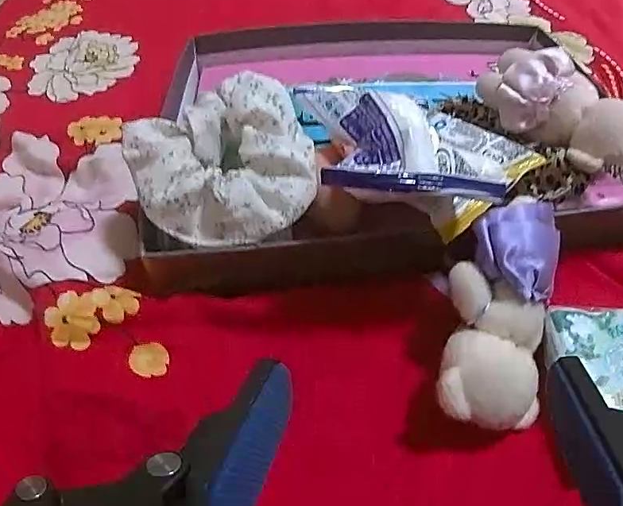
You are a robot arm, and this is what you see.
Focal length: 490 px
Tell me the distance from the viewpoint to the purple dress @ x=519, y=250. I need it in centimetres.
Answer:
About 19 centimetres.
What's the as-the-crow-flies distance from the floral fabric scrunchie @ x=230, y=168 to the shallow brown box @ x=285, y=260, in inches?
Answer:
2 inches
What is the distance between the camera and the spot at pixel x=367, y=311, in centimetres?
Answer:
It's 23 centimetres away.
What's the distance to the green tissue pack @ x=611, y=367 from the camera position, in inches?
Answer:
I'd estimate 7 inches.
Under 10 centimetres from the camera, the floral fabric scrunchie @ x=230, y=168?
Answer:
No
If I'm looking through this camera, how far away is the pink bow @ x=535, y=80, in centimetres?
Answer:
About 25 centimetres.
